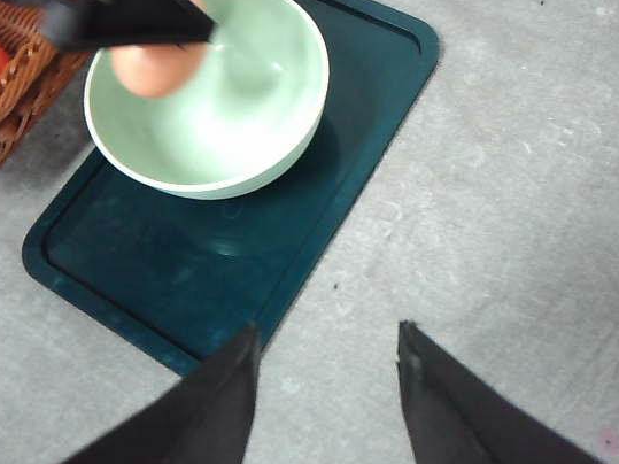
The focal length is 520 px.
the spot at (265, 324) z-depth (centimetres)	29.3
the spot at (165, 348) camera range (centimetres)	29.2
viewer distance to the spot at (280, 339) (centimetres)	29.6
